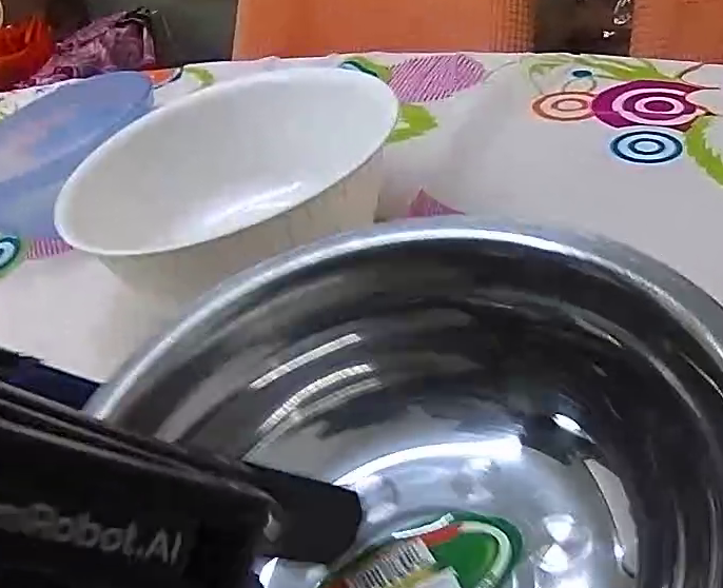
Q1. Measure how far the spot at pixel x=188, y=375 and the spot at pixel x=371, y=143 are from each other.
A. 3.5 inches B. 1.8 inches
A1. A

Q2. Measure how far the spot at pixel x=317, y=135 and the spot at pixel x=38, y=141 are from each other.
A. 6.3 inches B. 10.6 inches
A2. A

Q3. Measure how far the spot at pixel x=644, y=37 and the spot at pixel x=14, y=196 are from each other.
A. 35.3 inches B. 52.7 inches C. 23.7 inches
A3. C

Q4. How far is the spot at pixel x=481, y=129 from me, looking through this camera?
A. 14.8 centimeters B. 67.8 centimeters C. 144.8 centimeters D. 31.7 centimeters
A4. D

